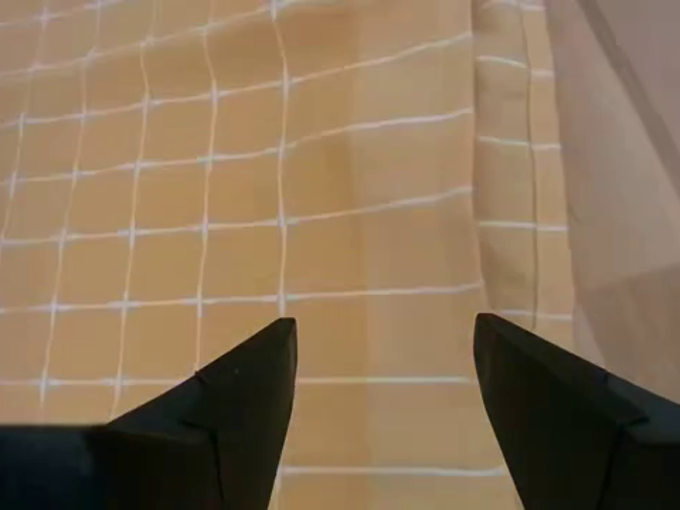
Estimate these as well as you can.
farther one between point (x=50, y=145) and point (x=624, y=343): point (x=50, y=145)
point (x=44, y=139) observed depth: 8.9 inches
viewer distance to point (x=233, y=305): 7.1 inches
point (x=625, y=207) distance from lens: 6.2 inches
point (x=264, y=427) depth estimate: 3.1 inches
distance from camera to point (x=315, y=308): 6.8 inches
